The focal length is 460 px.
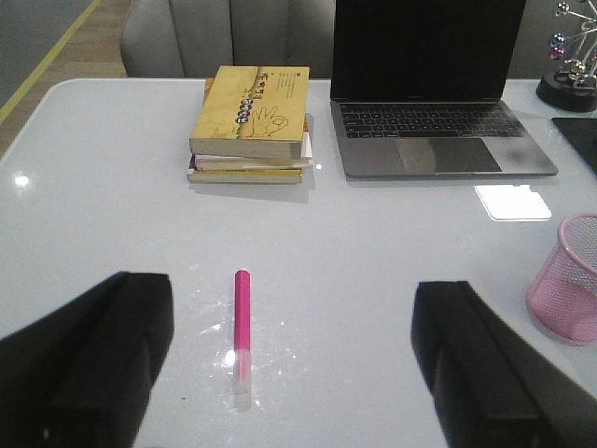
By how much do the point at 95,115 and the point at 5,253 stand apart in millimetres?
291

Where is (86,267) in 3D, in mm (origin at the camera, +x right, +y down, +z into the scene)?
(-232, 70, 502)

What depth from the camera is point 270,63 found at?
111.2cm

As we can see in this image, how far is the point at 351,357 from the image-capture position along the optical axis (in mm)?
435

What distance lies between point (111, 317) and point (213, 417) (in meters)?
0.342

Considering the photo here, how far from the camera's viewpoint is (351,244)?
0.544 meters

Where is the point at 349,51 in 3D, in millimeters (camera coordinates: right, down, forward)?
(81, -244, 740)

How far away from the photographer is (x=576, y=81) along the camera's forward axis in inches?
31.38

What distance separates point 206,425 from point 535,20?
1.033 metres

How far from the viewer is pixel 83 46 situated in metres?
2.666

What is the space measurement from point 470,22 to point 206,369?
0.644 metres

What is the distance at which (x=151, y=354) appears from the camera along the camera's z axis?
9.2 cm

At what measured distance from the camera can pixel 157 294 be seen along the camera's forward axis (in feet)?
0.318

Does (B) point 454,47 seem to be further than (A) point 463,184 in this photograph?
Yes

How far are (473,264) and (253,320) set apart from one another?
0.259 m

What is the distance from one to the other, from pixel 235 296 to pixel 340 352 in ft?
0.395

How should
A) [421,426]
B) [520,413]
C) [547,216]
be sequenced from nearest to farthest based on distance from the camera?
[520,413] → [421,426] → [547,216]

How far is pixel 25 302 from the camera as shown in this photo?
18.34 inches

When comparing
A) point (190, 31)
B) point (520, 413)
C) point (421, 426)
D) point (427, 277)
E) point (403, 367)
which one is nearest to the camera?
point (520, 413)

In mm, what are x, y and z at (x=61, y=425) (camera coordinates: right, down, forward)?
(-35, 32, 67)

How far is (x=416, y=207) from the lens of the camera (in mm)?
595

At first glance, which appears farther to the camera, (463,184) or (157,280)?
(463,184)

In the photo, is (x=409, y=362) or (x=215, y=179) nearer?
(x=409, y=362)
